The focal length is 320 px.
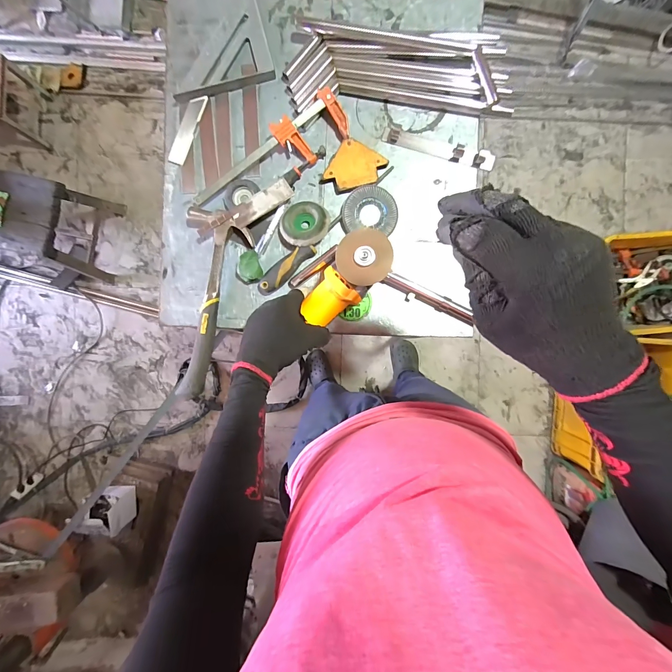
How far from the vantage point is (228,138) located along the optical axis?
0.562 m

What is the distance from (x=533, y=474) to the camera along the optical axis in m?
1.481

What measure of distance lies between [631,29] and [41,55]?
274.9cm

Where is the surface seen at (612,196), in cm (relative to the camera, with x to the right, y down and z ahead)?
(122.5, -62.2, 143.8)

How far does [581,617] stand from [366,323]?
0.422m

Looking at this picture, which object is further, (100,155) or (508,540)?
(100,155)

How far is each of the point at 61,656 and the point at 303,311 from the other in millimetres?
1972

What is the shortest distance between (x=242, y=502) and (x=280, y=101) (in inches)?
24.93

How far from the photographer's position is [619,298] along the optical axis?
137.3cm

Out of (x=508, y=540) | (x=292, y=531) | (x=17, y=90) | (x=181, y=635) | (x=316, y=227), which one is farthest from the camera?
(x=17, y=90)

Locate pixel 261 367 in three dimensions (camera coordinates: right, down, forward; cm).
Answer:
(-9.9, 4.1, 42.2)

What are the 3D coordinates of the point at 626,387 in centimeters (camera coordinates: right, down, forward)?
(20.5, 3.7, 23.2)

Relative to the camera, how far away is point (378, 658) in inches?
7.24

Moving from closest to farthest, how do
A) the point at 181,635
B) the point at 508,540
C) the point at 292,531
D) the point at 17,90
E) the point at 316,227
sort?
1. the point at 508,540
2. the point at 181,635
3. the point at 292,531
4. the point at 316,227
5. the point at 17,90

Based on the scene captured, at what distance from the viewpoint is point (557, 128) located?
1.443 m

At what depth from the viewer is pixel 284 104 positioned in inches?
21.88

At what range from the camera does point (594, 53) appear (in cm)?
145.0

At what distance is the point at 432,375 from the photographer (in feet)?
4.806

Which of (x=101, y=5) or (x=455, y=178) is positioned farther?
(x=101, y=5)

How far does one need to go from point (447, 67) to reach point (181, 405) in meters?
1.527

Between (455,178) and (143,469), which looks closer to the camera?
(455,178)

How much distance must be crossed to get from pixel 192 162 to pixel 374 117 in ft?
1.088

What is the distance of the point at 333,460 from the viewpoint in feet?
1.270
